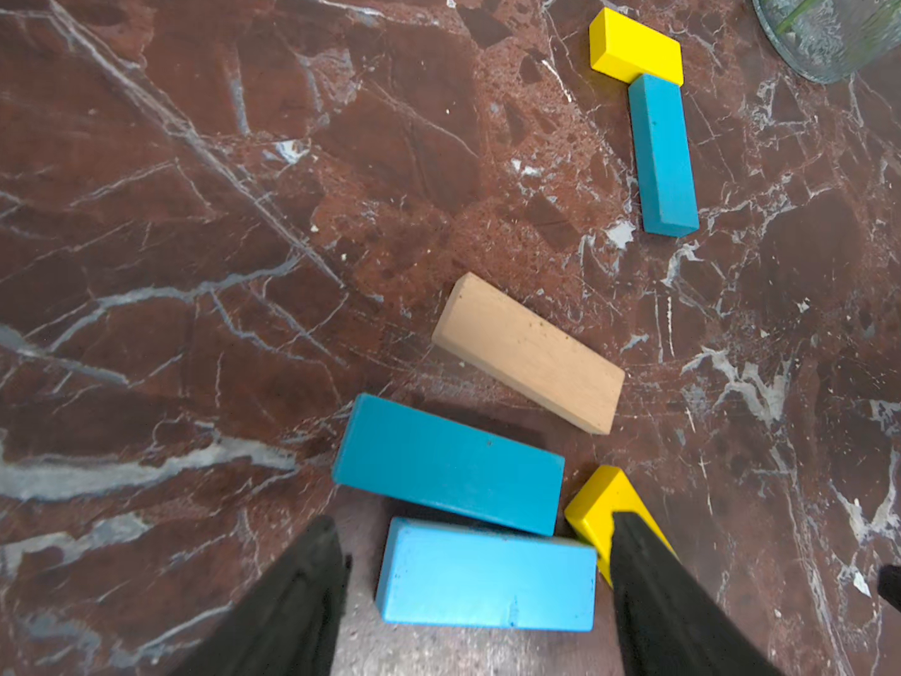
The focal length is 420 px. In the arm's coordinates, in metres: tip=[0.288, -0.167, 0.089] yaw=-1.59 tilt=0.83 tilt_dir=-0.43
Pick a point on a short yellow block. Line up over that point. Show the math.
Short yellow block: pixel (631, 51)
Where the gripper would land: (402, 494)
Gap right in the picture ≈ 0.127 m
Gap up in the picture ≈ 0.222 m
Picture right, in the arm's axes = (cos(yaw), sin(yaw)) = (cos(-1.59), sin(-1.59)) = (-0.019, -1.000)
Picture up, in the arm's axes = (-sin(yaw), cos(yaw)) = (1.000, -0.019)
Move = gap right · picture right + gap up · picture up = 0.127 · (-0.019, -1.000) + 0.222 · (1.000, -0.019) = (0.220, -0.131) m
Goal = tip + move = (0.288, -0.167) + (0.220, -0.131) = (0.508, -0.298) m
Distance to move = √(0.220² + (-0.131)²) = 0.256 m
Already lined up (within 0.02 m)? 0.256 ≥ 0.02, so no
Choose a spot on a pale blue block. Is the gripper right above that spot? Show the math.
Pale blue block: pixel (459, 577)
Where the gripper would land: (402, 494)
Gap right in the picture ≈ 0.023 m
Gap up in the picture ≈ -0.028 m
Picture right, in the arm's axes = (cos(yaw), sin(yaw)) = (cos(-1.59), sin(-1.59)) = (-0.019, -1.000)
Picture up, in the arm's axes = (-sin(yaw), cos(yaw)) = (1.000, -0.019)
Move = gap right · picture right + gap up · picture up = 0.023 · (-0.019, -1.000) + (-0.028) · (1.000, -0.019) = (-0.028, -0.022) m
Goal = tip + move = (0.288, -0.167) + (-0.028, -0.022) = (0.260, -0.189) m
Distance to move = √((-0.028)² + (-0.022)²) = 0.036 m
Lined up (within 0.02 m)? 0.036 ≥ 0.02, so no
